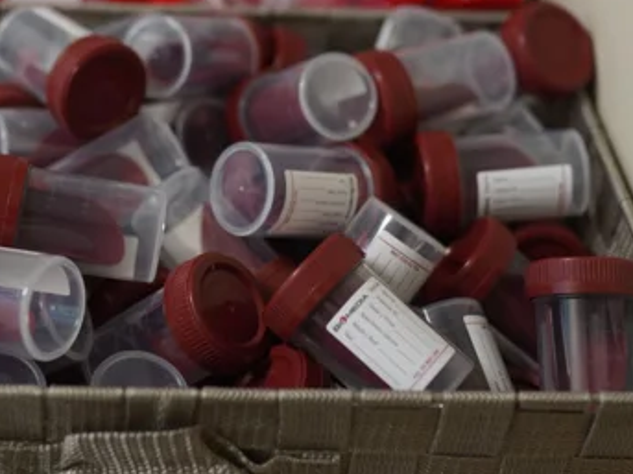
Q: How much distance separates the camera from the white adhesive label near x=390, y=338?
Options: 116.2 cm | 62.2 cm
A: 62.2 cm
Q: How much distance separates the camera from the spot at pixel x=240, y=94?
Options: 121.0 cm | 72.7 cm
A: 72.7 cm
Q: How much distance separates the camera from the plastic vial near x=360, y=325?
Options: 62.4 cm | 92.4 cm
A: 62.4 cm
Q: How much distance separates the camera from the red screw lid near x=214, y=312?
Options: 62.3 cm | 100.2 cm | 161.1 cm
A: 62.3 cm
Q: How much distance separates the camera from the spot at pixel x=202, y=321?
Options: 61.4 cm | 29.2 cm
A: 61.4 cm
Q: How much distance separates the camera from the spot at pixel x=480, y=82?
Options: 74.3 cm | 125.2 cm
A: 74.3 cm
